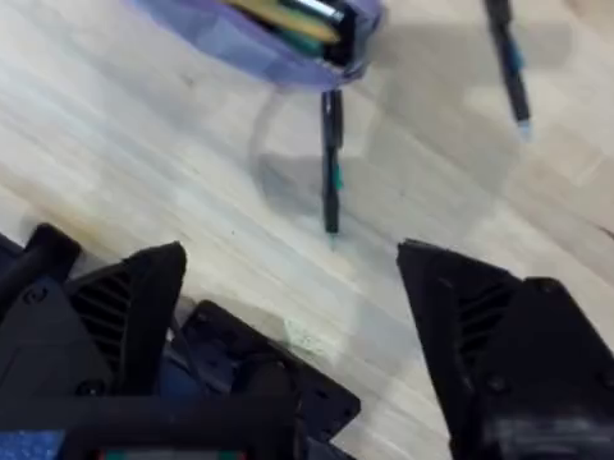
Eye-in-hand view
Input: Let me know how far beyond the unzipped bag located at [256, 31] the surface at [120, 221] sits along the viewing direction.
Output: 15.3cm
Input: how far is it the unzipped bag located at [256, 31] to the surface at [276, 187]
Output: 15.4cm
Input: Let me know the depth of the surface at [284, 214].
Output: 42.1cm
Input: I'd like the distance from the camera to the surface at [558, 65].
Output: 35.9cm
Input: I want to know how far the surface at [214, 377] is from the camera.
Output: 47.7cm
